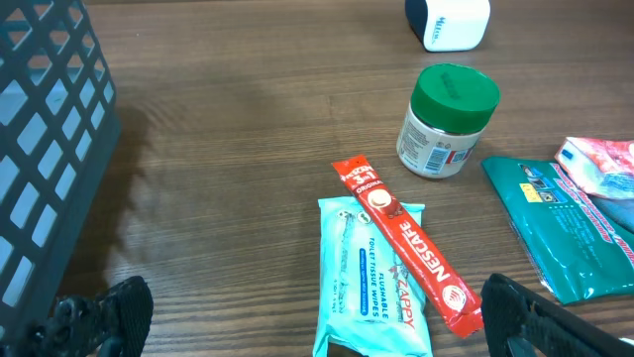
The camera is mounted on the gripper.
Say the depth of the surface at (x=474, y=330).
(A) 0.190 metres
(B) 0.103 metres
A
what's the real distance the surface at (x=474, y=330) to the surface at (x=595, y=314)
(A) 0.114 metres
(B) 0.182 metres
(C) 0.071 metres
A
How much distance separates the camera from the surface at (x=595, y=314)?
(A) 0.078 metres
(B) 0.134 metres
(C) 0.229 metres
C
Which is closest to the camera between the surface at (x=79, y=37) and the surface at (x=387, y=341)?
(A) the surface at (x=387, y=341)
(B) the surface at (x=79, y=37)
A
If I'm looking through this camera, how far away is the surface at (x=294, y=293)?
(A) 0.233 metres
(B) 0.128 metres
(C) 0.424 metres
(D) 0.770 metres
A
